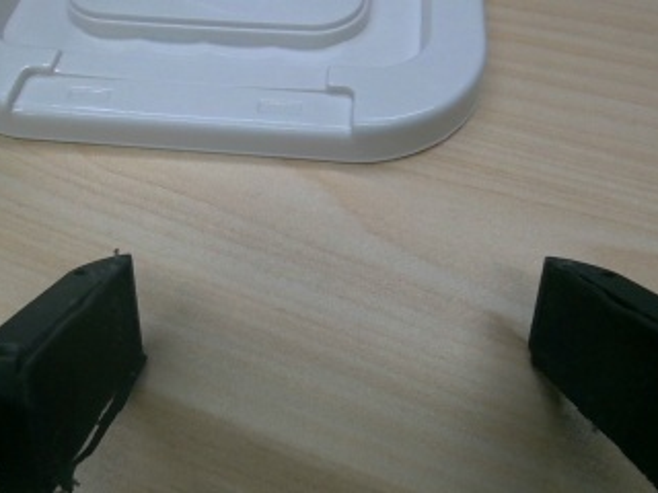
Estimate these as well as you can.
sensor-to-spot at (9, 107) distance (centimeters) = 11.4
the spot at (239, 245)–the lid at (218, 93) distance (centimeters) = 4.3
depth at the lid at (218, 93) (centimeters) = 12.0
